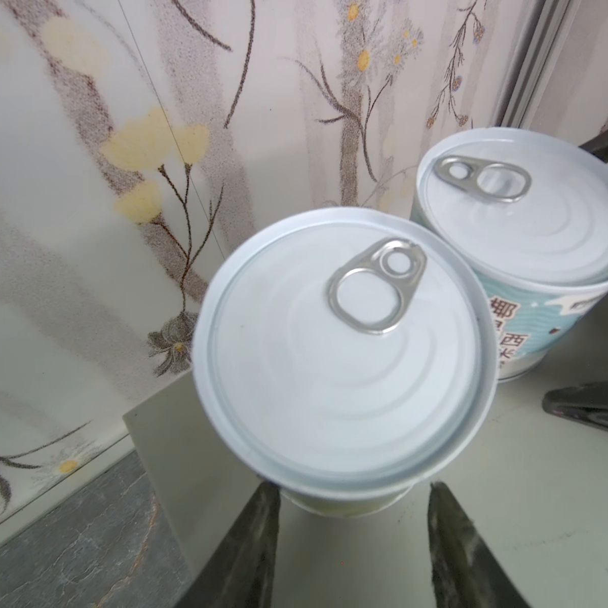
- The distance from the gripper fingertips to the pale blue can near (529, 221) is what in centimeters? Roughly is fine.
= 10
- The green-labelled can near (345, 368) — how much sideways and how much up or down to line up in centimeters? Roughly is fine.
= left 0, then up 4
